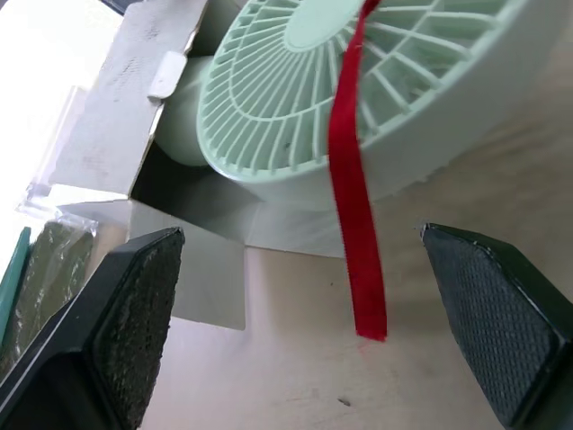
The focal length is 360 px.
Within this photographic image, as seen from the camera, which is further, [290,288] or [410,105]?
[290,288]

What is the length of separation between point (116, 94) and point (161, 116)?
62 mm

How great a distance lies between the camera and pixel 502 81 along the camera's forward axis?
8.6 cm

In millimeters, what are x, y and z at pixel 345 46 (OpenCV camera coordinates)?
(20, -56, 116)

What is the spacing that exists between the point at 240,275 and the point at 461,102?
187 mm

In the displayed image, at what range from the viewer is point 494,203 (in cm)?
14.1

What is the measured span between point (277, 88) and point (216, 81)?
0.051 meters

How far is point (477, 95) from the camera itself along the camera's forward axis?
8.7cm

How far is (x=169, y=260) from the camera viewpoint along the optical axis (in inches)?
3.39

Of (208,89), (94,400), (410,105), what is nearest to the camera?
(94,400)

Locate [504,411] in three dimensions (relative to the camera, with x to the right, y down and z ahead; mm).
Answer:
(41, 37, 66)

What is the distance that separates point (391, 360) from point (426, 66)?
0.374 feet

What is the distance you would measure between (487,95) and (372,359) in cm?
11.4

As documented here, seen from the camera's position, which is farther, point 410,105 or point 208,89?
point 208,89

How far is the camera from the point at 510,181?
140mm

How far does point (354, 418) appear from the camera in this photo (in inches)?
5.81

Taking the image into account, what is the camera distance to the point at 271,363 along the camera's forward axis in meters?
0.194

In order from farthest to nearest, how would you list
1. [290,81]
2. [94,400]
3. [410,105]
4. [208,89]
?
[208,89]
[290,81]
[410,105]
[94,400]

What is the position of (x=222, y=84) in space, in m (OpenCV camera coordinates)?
(-0.031, -0.063, 0.168)

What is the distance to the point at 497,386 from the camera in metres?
0.068

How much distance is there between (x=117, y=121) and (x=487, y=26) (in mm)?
227

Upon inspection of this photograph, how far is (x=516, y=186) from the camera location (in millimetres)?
137

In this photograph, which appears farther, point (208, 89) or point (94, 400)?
point (208, 89)
